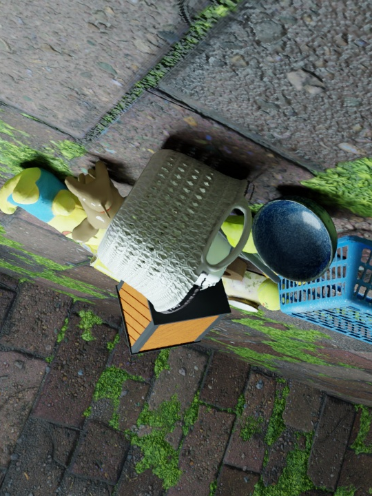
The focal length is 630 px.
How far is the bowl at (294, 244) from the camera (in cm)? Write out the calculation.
Edges: (252, 239), (337, 239)
True size ≈ 10.8 cm
Apparent size = 337 - 252 = 85 px
Distance from the camera = focal length * true size / apparent size = 630 * 10.8 / 85 = 80.0 cm
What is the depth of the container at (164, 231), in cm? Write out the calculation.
Edges: (239, 179), (156, 311)
True size ≈ 20.1 cm
Apparent size = sqrt((239 - 156)^2 + (311 - 179)^2) = 156 px
Distance from the camera = focal length * true size / apparent size = 630 * 20.1 / 156 = 81.2 cm
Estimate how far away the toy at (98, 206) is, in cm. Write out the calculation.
Edges: (69, 176), (101, 232)
True size ≈ 9.5 cm
Apparent size = sqrt((101 - 69)^2 + (232 - 176)^2) = 64 px
Distance from the camera = focal length * true size / apparent size = 630 * 9.5 / 64 = 93.5 cm
